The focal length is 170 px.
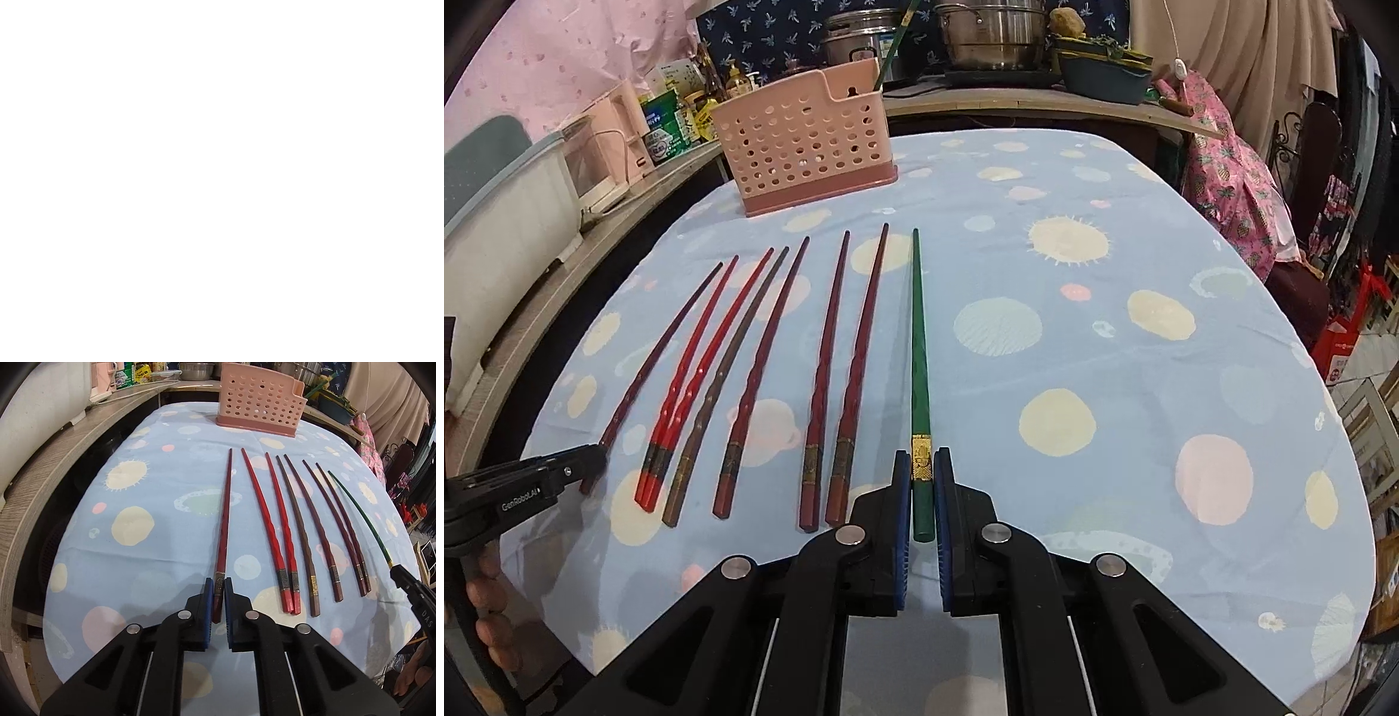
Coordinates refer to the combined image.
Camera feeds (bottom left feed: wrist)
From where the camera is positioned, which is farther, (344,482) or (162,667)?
(344,482)

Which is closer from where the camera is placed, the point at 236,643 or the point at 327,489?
the point at 236,643

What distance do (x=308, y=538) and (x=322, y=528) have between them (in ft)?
0.103

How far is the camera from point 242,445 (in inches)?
9.77

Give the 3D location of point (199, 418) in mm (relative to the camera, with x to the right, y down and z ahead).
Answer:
(-43, -271, 306)

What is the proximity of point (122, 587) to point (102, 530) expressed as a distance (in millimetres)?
69

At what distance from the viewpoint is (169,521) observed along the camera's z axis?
0.527 feet

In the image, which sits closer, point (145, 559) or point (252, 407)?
point (145, 559)

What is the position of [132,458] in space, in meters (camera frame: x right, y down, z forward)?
(-0.131, -0.122, 0.211)

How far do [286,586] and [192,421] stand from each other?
0.358m

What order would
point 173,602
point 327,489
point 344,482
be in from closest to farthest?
1. point 173,602
2. point 327,489
3. point 344,482

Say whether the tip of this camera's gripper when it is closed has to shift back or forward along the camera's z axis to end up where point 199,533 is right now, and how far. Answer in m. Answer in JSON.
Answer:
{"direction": "forward", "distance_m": 0.027}

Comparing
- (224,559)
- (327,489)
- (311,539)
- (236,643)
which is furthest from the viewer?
(327,489)

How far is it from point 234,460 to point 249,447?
0.186ft

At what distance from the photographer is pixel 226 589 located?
0.338 ft

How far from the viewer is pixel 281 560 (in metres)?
0.147

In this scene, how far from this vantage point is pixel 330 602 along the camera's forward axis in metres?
0.132

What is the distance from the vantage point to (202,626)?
70mm

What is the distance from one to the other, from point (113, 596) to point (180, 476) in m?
0.154

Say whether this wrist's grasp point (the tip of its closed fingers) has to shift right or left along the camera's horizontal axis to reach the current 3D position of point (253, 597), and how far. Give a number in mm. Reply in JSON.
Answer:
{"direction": "right", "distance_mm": 30}

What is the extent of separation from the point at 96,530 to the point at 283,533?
201 mm

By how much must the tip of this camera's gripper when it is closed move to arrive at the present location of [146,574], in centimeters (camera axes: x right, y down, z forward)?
(-6.1, -0.4, 0.2)

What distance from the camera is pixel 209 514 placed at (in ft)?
0.556

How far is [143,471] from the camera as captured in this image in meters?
0.196

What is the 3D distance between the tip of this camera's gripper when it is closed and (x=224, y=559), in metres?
0.022

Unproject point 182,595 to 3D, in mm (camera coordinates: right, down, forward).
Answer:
(-29, 46, 127)

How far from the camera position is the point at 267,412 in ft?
0.854
